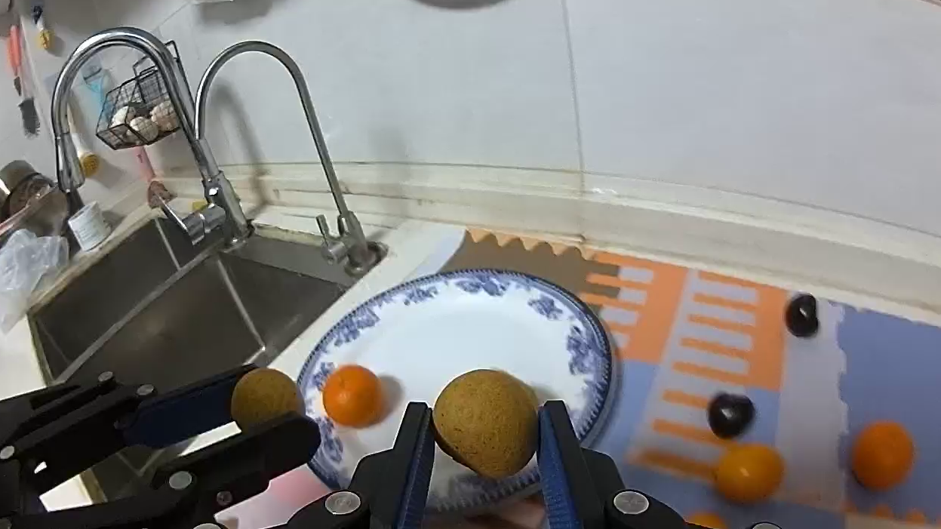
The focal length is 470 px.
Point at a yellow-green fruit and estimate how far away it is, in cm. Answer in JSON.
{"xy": [484, 416], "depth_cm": 10.7}
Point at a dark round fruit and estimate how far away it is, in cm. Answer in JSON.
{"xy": [731, 412], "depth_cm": 22.5}
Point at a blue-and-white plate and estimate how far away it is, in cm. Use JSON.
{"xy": [438, 327], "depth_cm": 35.2}
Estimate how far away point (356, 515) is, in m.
0.072
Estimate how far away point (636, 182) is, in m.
0.376
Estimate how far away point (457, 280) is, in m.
0.384
